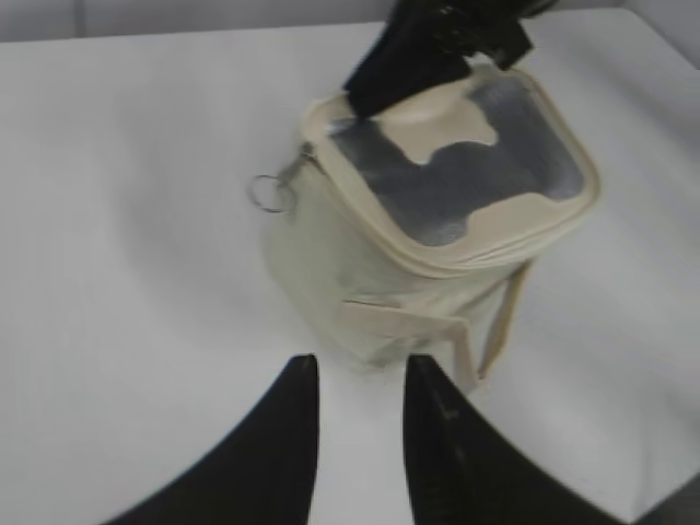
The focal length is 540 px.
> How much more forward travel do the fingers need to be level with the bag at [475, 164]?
16.9 centimeters
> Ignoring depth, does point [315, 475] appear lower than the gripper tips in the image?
yes
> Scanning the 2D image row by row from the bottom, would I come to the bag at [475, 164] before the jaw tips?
no
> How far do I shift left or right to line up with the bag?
right: 5.9 centimeters
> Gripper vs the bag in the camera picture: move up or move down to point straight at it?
up
